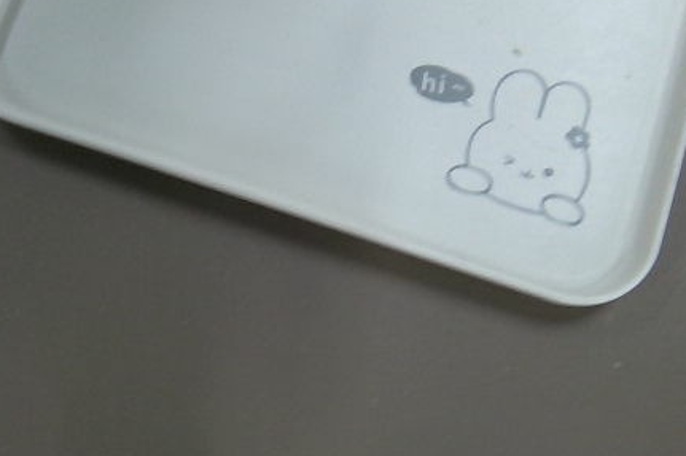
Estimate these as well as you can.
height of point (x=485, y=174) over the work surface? approx. 0 mm
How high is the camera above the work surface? approx. 304 mm
